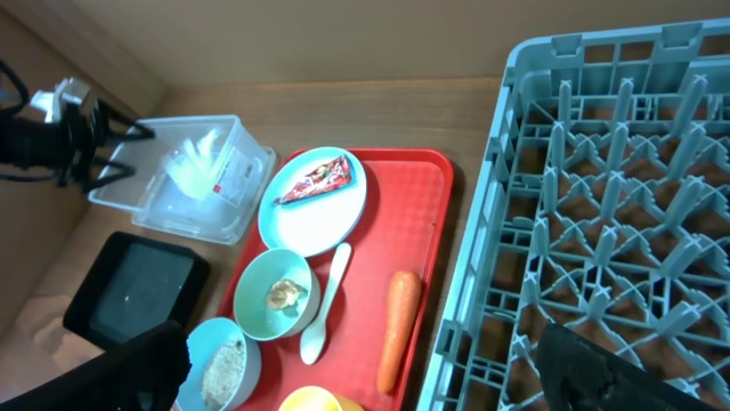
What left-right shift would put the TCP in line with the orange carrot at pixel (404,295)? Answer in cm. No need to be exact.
right: 5
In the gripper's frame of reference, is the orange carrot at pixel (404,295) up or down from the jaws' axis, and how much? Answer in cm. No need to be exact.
down: 19
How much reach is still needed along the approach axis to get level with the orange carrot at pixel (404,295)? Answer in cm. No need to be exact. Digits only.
26
